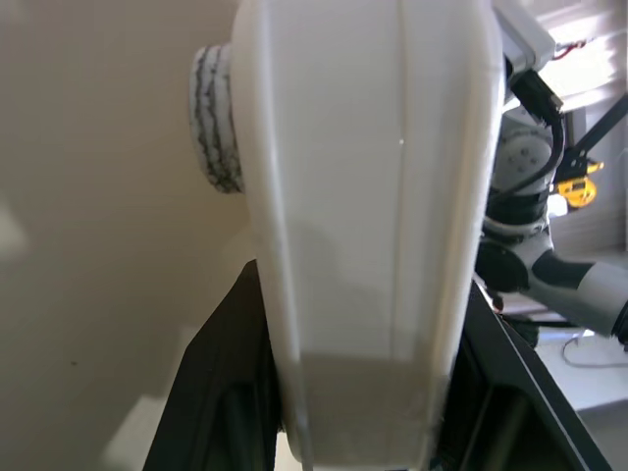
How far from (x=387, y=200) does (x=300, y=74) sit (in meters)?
0.021

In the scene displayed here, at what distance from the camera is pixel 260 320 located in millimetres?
66

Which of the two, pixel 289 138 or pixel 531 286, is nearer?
pixel 289 138

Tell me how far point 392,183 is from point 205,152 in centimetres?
2.9

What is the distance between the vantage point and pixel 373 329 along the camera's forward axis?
0.058 m

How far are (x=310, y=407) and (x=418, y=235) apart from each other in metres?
0.034

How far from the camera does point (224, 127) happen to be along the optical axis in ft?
0.191

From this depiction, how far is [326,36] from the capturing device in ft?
0.170

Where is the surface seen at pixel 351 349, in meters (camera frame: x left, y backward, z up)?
(-0.006, -0.059, -0.017)

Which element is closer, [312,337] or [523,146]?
[312,337]

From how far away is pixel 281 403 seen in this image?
6.7cm

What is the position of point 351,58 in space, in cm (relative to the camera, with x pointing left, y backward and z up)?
(-0.5, -5.2, 2.4)

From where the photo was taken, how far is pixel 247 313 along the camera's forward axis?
0.068 m

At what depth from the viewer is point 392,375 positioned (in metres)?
0.061

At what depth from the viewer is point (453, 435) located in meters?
0.064

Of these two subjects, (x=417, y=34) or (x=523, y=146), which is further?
(x=523, y=146)

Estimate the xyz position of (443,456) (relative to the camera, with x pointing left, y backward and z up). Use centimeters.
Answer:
(-2.3, -6.9, -3.9)

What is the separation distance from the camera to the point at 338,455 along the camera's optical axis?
7.1 centimetres

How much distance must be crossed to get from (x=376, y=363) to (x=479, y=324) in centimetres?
2.0

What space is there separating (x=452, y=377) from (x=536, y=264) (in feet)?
1.055
